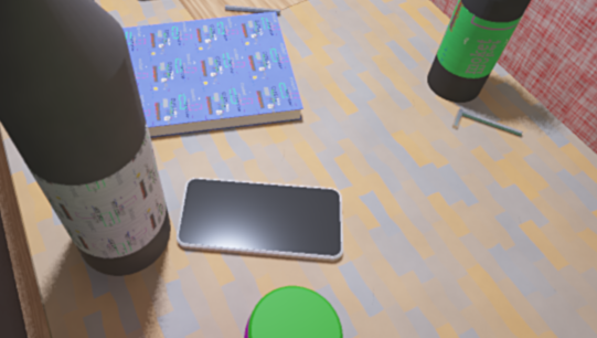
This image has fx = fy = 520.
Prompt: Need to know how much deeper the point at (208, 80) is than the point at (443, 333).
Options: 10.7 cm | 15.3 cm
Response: 10.7 cm

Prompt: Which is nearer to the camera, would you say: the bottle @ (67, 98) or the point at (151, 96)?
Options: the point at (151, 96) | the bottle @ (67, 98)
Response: the bottle @ (67, 98)

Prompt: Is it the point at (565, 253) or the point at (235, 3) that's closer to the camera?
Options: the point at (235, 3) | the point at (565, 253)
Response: the point at (565, 253)

